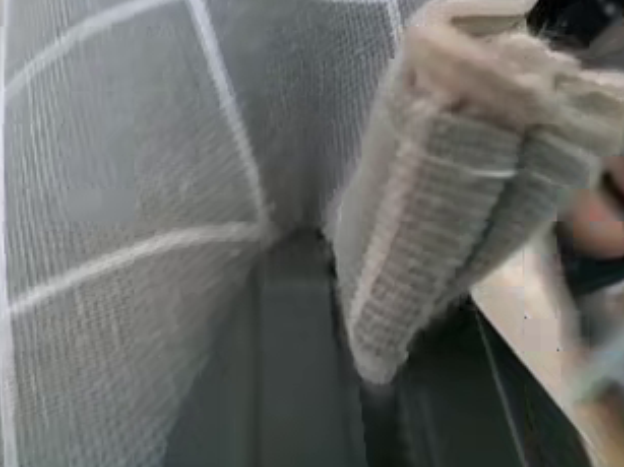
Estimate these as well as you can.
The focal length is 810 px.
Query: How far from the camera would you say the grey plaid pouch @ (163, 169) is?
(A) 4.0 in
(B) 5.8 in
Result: (A)
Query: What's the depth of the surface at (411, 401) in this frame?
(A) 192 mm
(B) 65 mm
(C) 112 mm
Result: (B)
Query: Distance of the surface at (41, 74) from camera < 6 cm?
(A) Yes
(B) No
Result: (B)
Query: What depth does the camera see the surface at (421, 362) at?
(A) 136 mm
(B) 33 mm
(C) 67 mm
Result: (C)
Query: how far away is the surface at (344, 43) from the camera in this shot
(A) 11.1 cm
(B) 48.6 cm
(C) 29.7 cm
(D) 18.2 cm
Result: (A)
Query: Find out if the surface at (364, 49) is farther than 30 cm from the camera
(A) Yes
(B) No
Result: (B)
